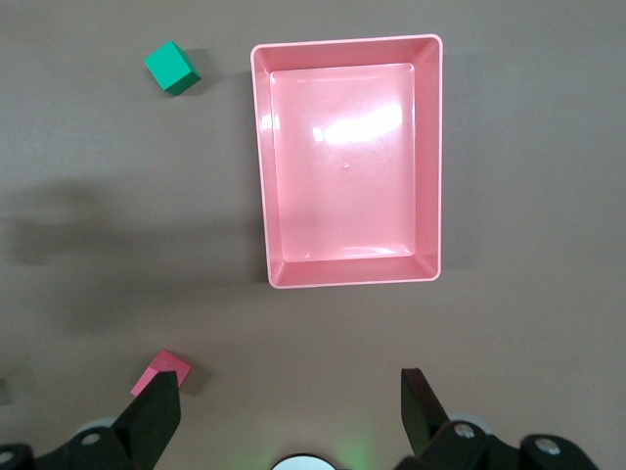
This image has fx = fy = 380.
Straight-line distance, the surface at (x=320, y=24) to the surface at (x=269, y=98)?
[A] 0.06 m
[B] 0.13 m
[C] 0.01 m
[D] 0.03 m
[B] 0.13 m
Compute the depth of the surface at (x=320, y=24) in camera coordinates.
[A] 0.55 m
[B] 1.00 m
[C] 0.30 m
[A] 0.55 m
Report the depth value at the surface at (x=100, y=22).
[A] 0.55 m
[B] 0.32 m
[A] 0.55 m
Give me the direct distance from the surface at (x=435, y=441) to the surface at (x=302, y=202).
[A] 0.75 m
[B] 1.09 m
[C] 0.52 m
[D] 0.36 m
[C] 0.52 m
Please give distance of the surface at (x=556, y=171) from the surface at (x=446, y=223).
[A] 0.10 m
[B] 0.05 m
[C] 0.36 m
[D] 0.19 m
[D] 0.19 m
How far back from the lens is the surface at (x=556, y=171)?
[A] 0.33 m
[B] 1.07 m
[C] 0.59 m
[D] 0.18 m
[C] 0.59 m
